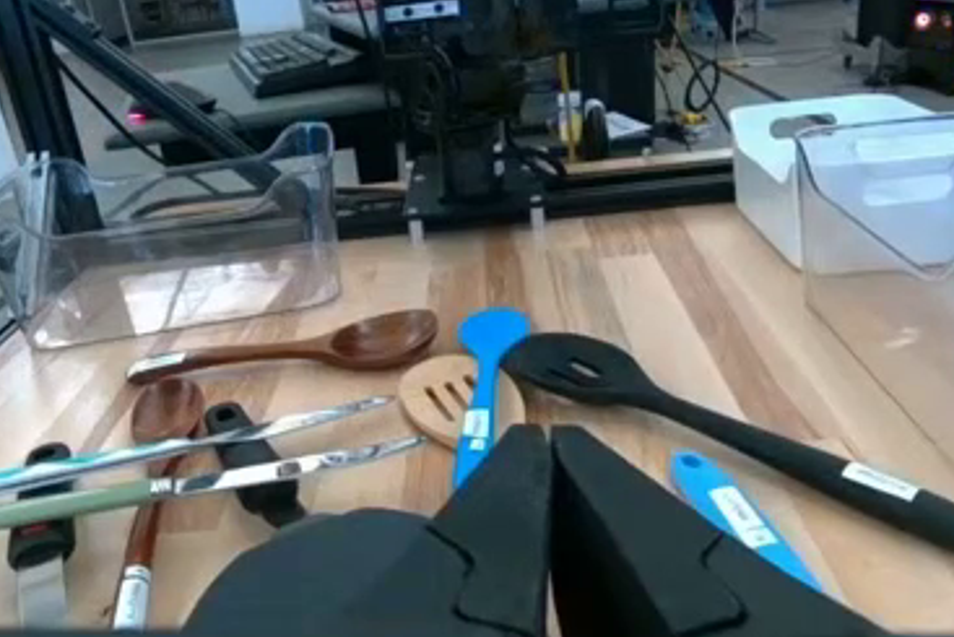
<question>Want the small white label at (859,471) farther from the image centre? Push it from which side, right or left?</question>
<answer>Left</answer>
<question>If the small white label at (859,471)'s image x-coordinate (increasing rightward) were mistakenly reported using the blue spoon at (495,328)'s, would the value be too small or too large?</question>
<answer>Too small</answer>
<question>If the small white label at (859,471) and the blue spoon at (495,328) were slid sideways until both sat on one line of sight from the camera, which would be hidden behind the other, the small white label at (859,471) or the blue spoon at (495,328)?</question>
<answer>The blue spoon</answer>
